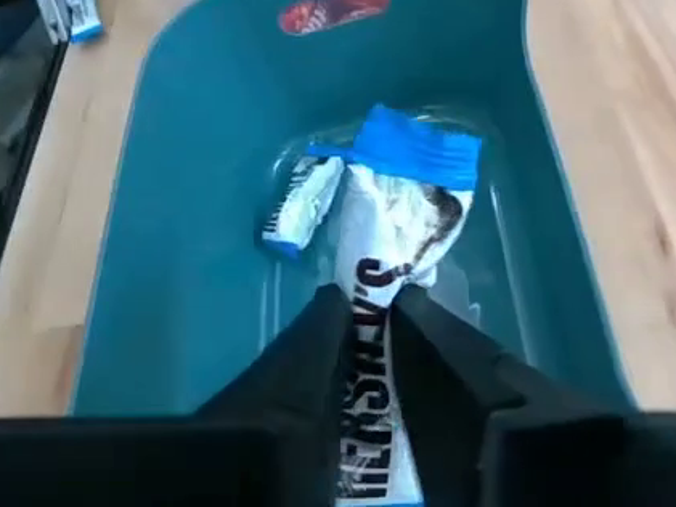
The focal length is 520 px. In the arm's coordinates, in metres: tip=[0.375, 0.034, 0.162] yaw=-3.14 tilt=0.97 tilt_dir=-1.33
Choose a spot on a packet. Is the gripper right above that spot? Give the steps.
Packet: pixel (381, 220)
Where the gripper would land: (375, 307)
Offset right in the picture: about 0.003 m
Offset up in the picture: about 0.017 m
Picture right, in the arm's axes = (cos(yaw), sin(yaw)) = (cos(-3.14), sin(-3.14)) = (-1.000, -0.002)
Picture up, in the arm's axes = (-sin(yaw), cos(yaw)) = (0.002, -1.000)
Move = offset right * picture right + offset up * picture up = 0.003 * (-1.000, -0.002) + 0.017 * (0.002, -1.000) = (-0.003, -0.017) m
Goal = tip + move = (0.375, 0.034) + (-0.003, -0.017) = (0.372, 0.017) m
Distance to move = sqrt((-0.003)^2 + (-0.017)^2) = 0.017 m
Lined up (within 0.02 m)? 0.017 < 0.02, so yes
